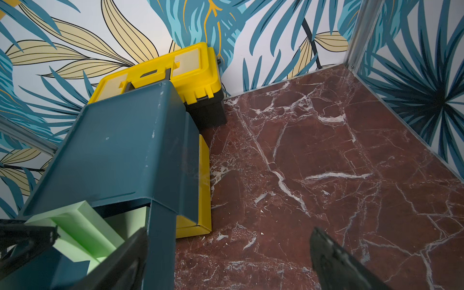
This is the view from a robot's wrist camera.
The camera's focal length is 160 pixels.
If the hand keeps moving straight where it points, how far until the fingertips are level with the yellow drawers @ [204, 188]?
21.2 cm.
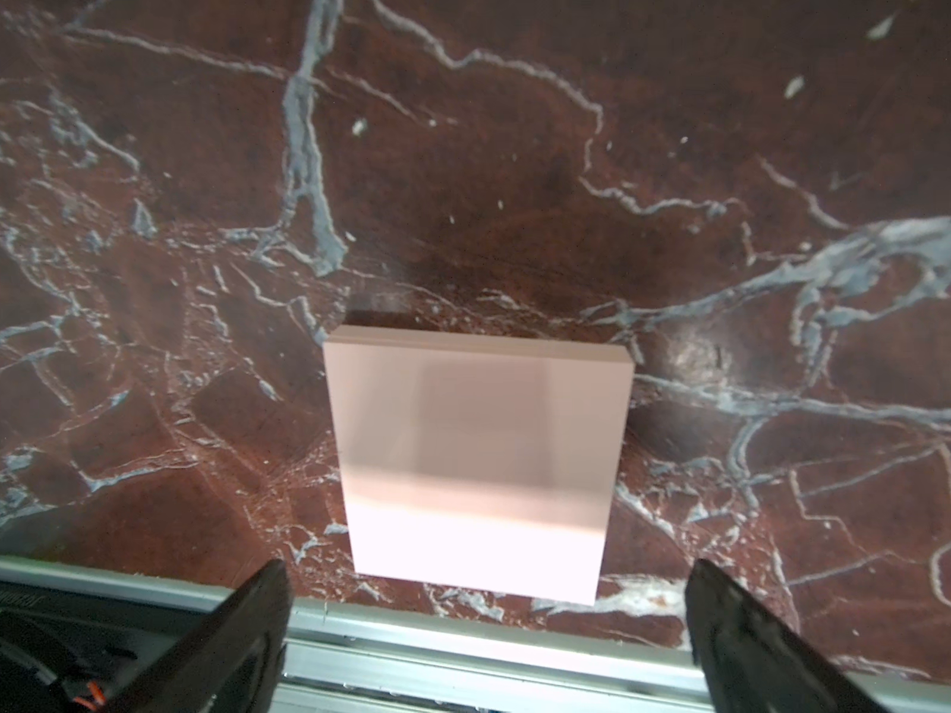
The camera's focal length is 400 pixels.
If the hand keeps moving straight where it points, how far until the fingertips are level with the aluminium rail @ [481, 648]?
2.6 cm.
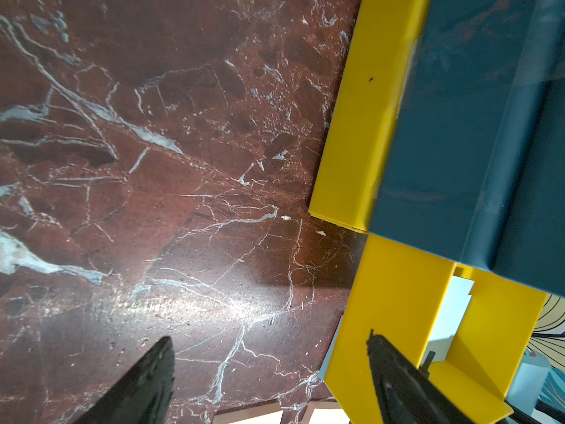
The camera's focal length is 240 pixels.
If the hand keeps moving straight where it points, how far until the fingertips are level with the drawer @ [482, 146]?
6.1 cm.
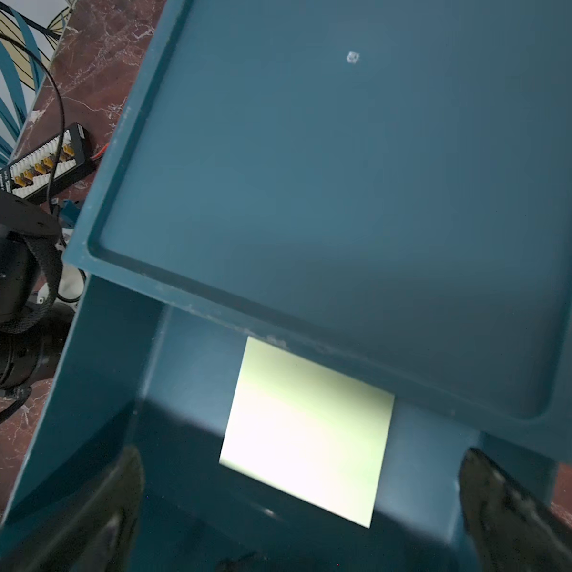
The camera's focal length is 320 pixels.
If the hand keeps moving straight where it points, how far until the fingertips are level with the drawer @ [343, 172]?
5.6 cm.
